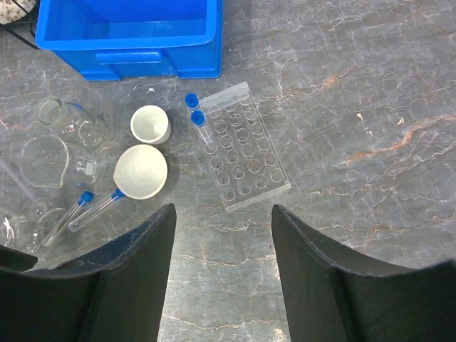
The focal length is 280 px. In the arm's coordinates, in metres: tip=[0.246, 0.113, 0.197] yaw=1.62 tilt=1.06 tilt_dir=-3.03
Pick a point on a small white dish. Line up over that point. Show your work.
Small white dish: at (150, 123)
Spot straight below the gripper: (243, 218)
Gap right in the picture ≈ -0.112 m
Gap up in the picture ≈ 0.119 m
Picture right, in the arm's axes = (cos(yaw), sin(yaw)) = (cos(1.62), sin(1.62)) = (-0.049, 0.999)
Picture up, in the arm's axes = (-sin(yaw), cos(yaw)) = (-0.999, -0.049)
Move = gap right * picture right + gap up * picture up = -0.112 * (-0.049, 0.999) + 0.119 * (-0.999, -0.049) = (-0.113, -0.118) m
Goal = tip + move = (0.246, 0.113) + (-0.113, -0.118) = (0.133, -0.005) m
Length of the move = sqrt((-0.113)^2 + (-0.118)^2) = 0.163 m
Lined up already (within 0.02 m)? 0.163 >= 0.02, so no
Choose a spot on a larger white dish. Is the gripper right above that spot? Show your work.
Larger white dish: at (141, 171)
Spot straight below the gripper: (243, 218)
Gap right in the picture ≈ -0.121 m
Gap up in the picture ≈ 0.058 m
Picture right, in the arm's axes = (cos(yaw), sin(yaw)) = (cos(1.62), sin(1.62)) = (-0.049, 0.999)
Picture up, in the arm's axes = (-sin(yaw), cos(yaw)) = (-0.999, -0.049)
Move = gap right * picture right + gap up * picture up = -0.121 * (-0.049, 0.999) + 0.058 * (-0.999, -0.049) = (-0.052, -0.124) m
Goal = tip + move = (0.246, 0.113) + (-0.052, -0.124) = (0.194, -0.011) m
Length of the move = sqrt((-0.052)^2 + (-0.124)^2) = 0.134 m
Lined up (within 0.02 m)? 0.134 >= 0.02, so no
